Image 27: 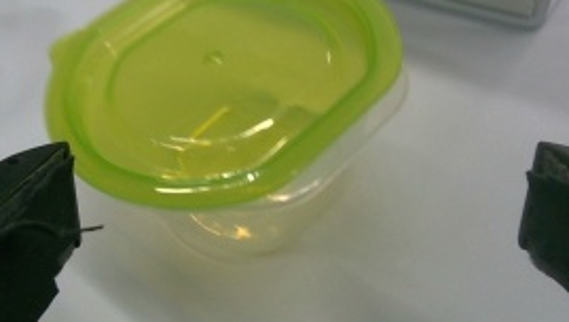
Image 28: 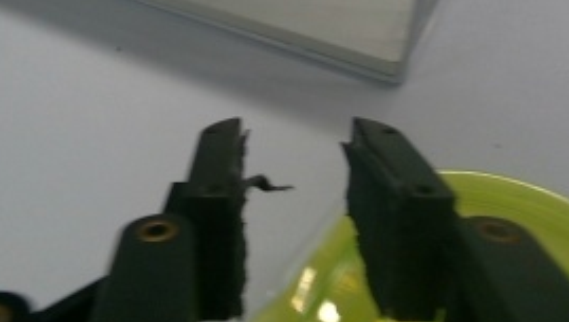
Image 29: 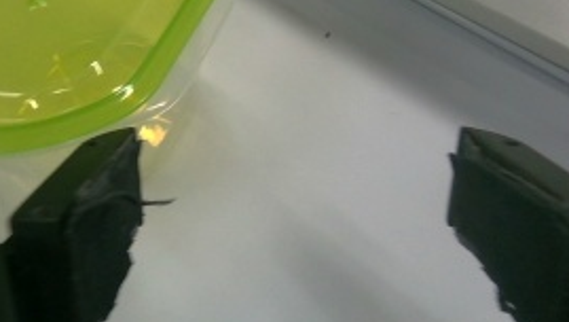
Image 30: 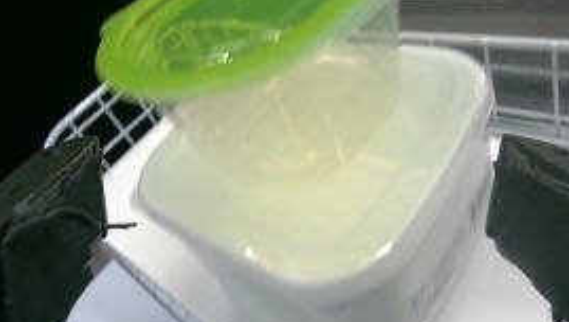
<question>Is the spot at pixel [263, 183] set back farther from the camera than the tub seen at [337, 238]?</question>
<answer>Yes.</answer>
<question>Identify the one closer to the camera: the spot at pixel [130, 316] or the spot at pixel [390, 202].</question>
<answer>spot at pixel [390, 202]</answer>
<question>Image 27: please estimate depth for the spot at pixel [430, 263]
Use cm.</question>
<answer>15.4</answer>
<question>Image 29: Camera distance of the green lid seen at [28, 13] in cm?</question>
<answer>15.8</answer>
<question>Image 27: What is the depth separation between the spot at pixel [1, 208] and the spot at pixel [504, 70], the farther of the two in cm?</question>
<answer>13.1</answer>
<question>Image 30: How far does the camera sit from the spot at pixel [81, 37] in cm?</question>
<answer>109.8</answer>
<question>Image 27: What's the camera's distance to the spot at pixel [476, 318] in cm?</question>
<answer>14.2</answer>
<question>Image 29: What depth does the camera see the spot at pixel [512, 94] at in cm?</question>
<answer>18.2</answer>
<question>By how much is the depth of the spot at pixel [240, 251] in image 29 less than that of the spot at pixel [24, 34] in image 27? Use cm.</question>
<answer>11.9</answer>
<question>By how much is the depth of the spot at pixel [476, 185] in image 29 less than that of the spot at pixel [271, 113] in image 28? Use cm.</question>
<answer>14.4</answer>
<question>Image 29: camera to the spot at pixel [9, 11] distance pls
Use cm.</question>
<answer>15.9</answer>
